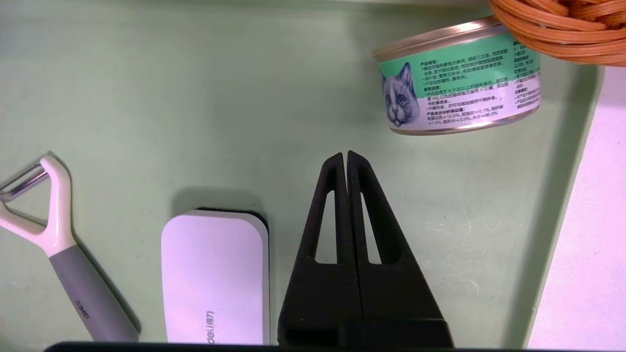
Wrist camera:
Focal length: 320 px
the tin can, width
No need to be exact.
4 cm

